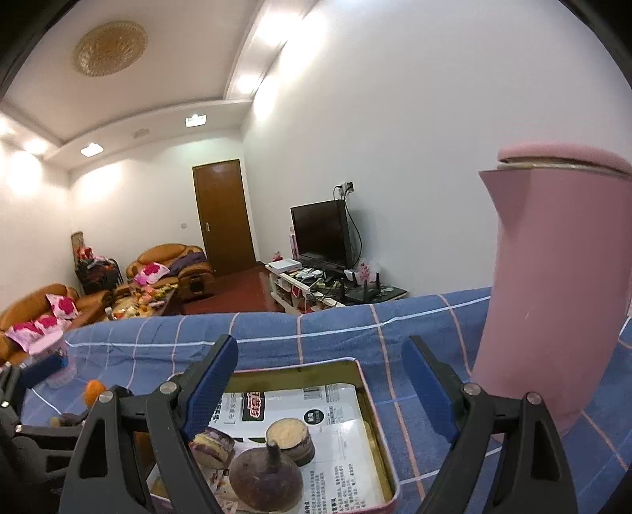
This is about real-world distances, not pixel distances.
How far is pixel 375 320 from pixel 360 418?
111mm

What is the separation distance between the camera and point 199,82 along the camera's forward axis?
2.18 metres

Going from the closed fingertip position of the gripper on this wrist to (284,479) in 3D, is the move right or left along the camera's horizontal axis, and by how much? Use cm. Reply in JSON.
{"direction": "left", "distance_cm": 2.2}

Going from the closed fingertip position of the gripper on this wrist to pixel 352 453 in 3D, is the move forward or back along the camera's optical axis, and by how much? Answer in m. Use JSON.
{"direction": "forward", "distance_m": 0.024}

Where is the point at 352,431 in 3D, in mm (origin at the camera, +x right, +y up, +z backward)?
(30, -139, -178)

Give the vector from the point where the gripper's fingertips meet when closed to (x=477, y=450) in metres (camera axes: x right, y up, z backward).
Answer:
(0.040, -0.010, 0.090)

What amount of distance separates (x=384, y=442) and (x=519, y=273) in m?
0.15

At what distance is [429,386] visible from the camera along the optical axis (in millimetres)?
76

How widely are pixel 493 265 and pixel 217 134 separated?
15.542 feet

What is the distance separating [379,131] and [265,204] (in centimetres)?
251.9

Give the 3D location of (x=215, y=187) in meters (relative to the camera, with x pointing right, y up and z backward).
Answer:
(-1.877, 1.554, -3.958)

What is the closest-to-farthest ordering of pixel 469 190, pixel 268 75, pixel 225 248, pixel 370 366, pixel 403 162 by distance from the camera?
1. pixel 370 366
2. pixel 469 190
3. pixel 403 162
4. pixel 268 75
5. pixel 225 248

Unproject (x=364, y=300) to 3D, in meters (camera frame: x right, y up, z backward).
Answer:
(0.235, -0.144, -1.218)

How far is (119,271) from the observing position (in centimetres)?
315.2

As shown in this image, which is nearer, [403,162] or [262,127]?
[403,162]

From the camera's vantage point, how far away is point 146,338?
0.29m

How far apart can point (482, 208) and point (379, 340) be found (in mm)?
874

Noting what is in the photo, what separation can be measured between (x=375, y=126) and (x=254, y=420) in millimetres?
1453

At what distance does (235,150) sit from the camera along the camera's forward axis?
4.00 metres

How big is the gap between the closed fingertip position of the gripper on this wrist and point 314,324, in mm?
148

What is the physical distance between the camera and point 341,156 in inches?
61.47

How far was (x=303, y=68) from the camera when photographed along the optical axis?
161.1cm

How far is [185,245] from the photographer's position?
11.692ft

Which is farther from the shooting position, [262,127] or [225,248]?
[225,248]

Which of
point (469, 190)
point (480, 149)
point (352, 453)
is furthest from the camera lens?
point (469, 190)

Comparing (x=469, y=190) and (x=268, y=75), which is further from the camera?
(x=268, y=75)

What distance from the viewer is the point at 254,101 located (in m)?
2.93
